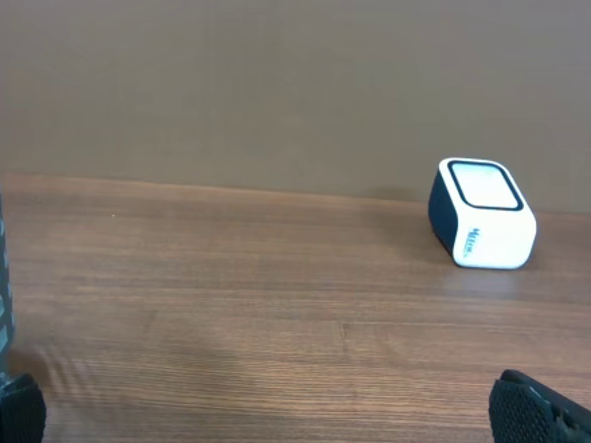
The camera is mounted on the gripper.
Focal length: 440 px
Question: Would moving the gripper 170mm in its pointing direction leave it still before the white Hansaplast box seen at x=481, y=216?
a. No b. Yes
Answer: b. Yes

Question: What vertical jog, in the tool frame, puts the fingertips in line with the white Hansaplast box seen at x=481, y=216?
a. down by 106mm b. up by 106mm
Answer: a. down by 106mm

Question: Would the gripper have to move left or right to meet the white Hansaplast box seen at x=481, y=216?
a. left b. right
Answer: b. right

